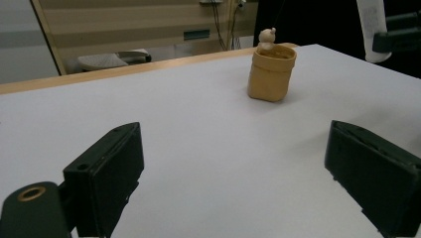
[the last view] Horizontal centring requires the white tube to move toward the left.
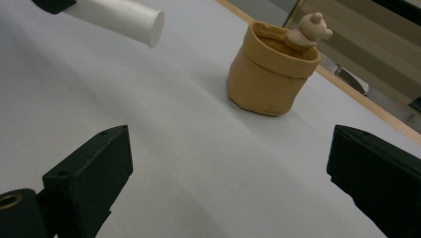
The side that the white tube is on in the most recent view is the left.
